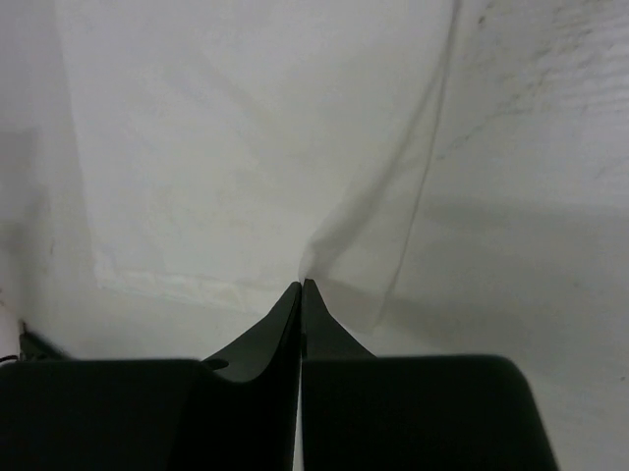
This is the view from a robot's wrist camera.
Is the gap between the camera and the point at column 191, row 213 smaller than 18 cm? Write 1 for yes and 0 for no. 0
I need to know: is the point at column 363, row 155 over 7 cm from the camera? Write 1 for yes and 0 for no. 1
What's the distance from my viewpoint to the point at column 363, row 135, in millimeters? 169 mm
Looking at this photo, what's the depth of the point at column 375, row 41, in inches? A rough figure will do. 6 in
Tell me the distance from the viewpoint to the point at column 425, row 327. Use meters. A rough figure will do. 0.16 m
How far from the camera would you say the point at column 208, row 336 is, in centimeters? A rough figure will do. 26 cm
